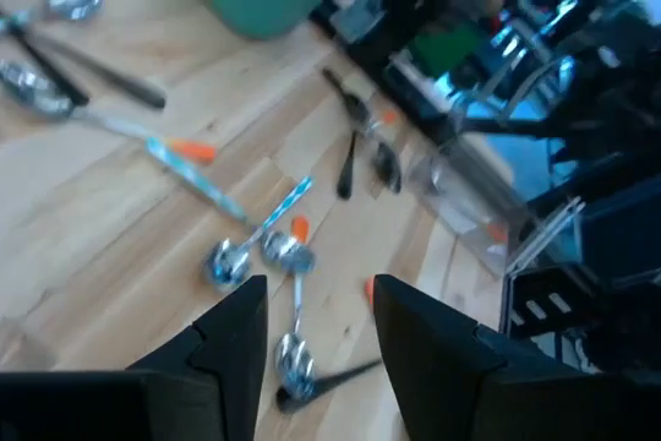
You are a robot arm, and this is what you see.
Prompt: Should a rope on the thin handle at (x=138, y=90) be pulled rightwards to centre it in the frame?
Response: yes

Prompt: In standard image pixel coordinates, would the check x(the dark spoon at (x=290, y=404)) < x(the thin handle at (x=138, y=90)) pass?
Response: no

